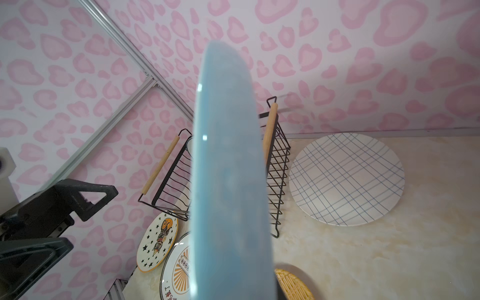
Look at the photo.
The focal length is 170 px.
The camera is 43.7 centimeters above the tabletop.
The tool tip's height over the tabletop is 35.2 centimeters.
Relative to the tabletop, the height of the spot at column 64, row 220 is 37.0 centimeters.
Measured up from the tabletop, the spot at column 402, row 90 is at 9.9 centimeters.
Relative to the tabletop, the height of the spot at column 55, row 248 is 38.3 centimeters.
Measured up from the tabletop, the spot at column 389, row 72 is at 15.0 centimeters.
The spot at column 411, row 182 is 0.0 centimeters above the tabletop.
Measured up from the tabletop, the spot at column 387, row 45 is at 20.5 centimeters.
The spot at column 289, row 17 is 32.5 centimeters above the tabletop.
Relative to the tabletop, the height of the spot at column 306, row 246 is 0.0 centimeters.
